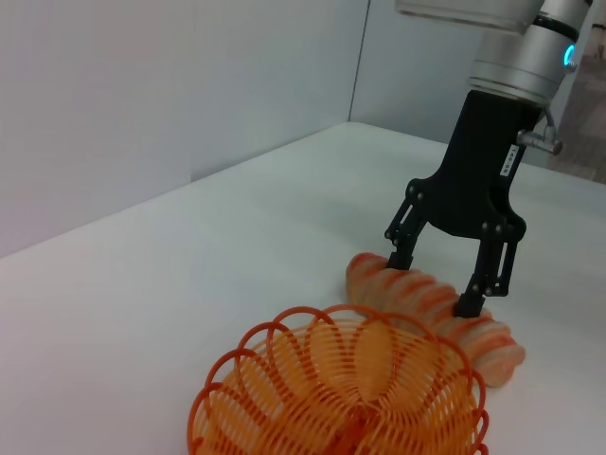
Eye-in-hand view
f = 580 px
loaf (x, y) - (425, 306)
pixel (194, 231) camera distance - 51.0cm.
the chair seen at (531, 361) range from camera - Not found.
